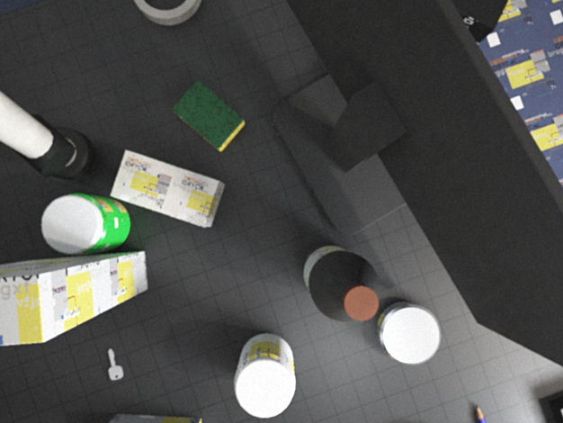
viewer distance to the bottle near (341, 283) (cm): 50.6
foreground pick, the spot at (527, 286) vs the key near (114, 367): spot at (527, 286)
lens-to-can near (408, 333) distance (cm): 71.8
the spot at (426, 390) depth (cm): 75.1
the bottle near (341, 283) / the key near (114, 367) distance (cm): 41.3
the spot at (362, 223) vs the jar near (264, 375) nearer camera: jar near (264, 375)
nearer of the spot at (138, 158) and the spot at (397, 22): spot at (397, 22)
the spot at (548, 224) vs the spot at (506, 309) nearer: spot at (548, 224)
